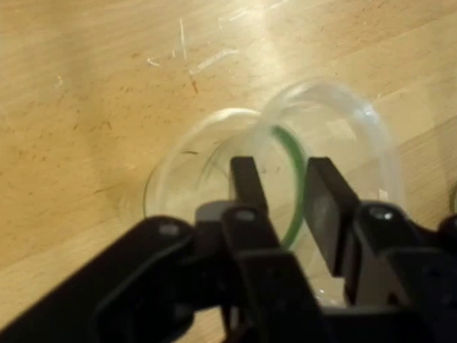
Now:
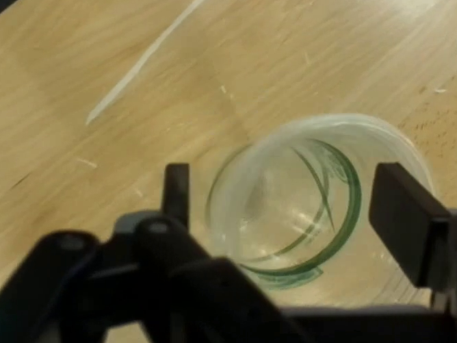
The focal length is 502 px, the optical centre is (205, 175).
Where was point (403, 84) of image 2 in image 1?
[116, 42]
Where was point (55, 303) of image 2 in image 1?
on the gripper
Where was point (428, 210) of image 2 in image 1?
on the gripper
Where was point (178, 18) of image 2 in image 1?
out of view
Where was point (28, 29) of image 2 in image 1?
out of view
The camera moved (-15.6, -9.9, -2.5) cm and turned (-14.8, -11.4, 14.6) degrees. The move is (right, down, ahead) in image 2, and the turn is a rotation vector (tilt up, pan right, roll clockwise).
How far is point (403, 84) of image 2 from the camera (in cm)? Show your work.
Same point in image 1: (116, 42)
Lens distortion: small
Without the rotation = (116, 42) rotated by (14.8, 11.4, -14.6) degrees = (162, -87)
Disparity in x = 162 - 403 = -241 px
Pixels from centre = 162 - 205 = -43 px
Depth = (focal length · move right - pixels from centre · move ahead) / disparity = (502 · (-15.6) - (-43) · (-2.5)) / (-241) = (-7831.2 - 107.5) / (-241) = -7938.7 / (-241) = 32.9 cm
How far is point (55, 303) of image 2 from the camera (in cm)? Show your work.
Same point in image 1: it moves with the camera, so can't triangulate
Depth by eye ≈ 9.2 cm
